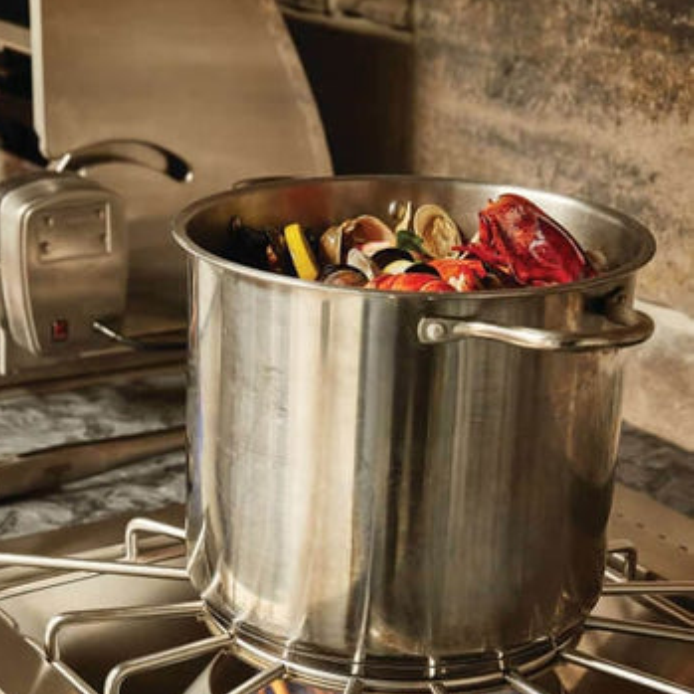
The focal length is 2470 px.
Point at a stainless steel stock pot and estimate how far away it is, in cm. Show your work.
Pixel: (402, 438)
Opposite edges: (394, 179), (406, 669)
Size in pixels = √((406 - 394)² + (669 - 179)²) = 490 px
Real size ≈ 30.1 cm
Distance = focal length · real size / size in pixels = 2470 · 30.1 / 490 = 151.7 cm
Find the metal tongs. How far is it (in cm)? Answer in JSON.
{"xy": [48, 468], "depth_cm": 205.7}
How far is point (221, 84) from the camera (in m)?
2.273
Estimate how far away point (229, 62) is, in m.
2.268
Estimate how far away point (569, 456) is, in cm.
153.0
